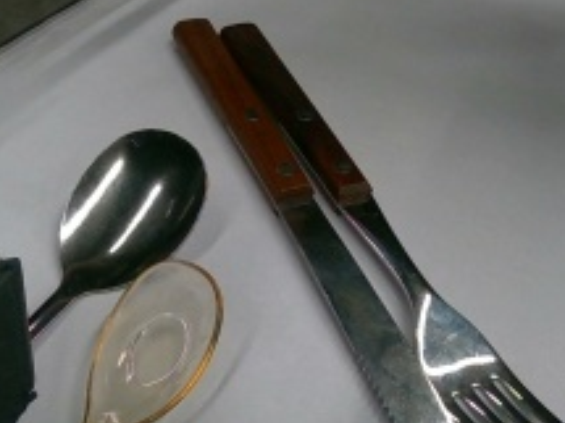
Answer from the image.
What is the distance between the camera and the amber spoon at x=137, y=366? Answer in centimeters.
13.9 cm from the camera.
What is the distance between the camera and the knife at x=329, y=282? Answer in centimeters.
16.0 cm from the camera.
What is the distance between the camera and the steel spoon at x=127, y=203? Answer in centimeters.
15.8 cm from the camera.
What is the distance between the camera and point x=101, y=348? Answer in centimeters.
14.0 cm from the camera.
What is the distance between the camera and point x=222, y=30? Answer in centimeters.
23.0 cm from the camera.
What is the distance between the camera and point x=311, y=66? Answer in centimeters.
23.9 cm from the camera.
